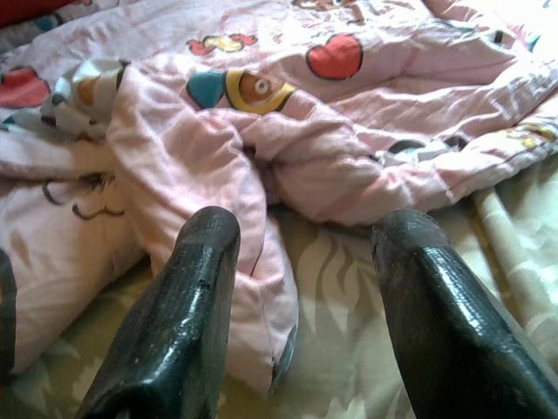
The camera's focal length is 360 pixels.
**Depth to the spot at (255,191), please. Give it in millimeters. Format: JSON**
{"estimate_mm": 244}

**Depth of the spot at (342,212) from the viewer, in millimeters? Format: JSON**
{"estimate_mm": 261}

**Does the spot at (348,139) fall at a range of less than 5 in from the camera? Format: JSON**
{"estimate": false}

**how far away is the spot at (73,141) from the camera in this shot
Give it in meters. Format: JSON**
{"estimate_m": 0.318}

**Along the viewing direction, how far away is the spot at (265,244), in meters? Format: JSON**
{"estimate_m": 0.229}

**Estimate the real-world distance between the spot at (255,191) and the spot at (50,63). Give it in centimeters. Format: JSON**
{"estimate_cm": 37.3}

